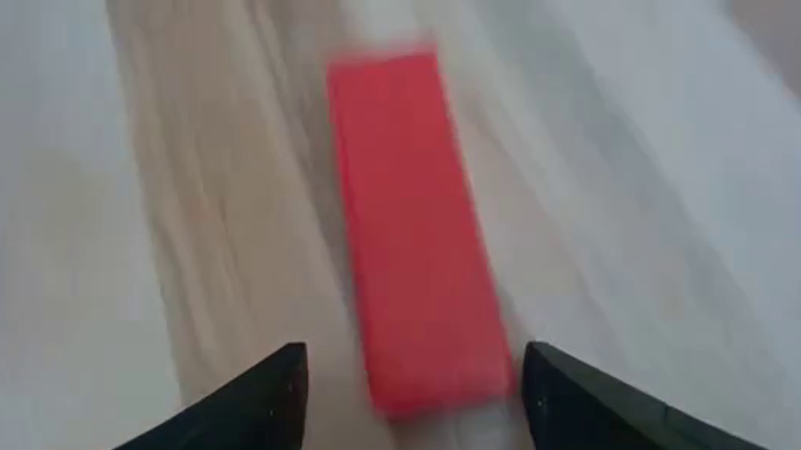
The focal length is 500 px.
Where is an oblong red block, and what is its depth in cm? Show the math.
Location: (421, 230)
Edges: (347, 244), (476, 218)
Apparent span = sqrt((476 - 347)^2 + (244 - 218)^2) = 132 px
True span: about 3.1 cm
Distance from the camera = focal length * true span / apparent span = 500 * 3.1 / 132 = 11.7 cm
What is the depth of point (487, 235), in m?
0.13
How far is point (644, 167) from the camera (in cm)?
13.4
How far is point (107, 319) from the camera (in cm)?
12.9
